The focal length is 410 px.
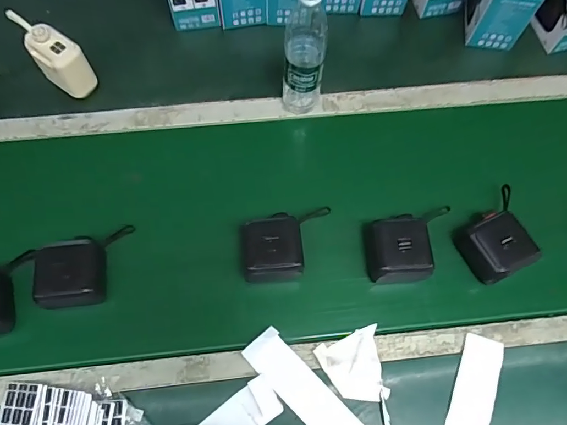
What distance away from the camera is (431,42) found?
2.830ft

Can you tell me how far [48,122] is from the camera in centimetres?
74.9

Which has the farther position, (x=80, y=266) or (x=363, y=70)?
(x=363, y=70)

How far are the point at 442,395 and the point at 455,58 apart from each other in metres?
0.630

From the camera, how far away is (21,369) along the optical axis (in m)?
0.605

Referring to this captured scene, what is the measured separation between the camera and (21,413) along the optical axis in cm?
53.3

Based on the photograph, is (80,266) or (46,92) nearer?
(80,266)

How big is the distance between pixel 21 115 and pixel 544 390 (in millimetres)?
978

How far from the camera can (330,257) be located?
907 millimetres

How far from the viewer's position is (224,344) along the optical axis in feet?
2.036

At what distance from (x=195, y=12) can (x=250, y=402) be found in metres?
0.684

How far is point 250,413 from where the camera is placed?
0.542m

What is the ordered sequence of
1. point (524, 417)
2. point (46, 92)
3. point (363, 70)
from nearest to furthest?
point (524, 417), point (46, 92), point (363, 70)

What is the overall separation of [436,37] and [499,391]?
66.4 cm

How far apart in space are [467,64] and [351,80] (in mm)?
223

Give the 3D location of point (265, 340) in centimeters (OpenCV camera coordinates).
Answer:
(-2.6, 18.4, 57.1)

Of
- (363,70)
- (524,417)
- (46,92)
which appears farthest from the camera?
(363,70)

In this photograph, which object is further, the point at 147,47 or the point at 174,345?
the point at 147,47

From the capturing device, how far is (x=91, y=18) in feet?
2.804

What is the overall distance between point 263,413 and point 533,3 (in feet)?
2.584

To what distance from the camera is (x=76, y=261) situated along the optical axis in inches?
23.90

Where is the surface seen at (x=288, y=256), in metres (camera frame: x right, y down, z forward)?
(0.008, 0.069, 0.616)

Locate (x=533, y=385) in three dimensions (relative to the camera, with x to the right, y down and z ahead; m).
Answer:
(0.361, 0.251, 0.569)
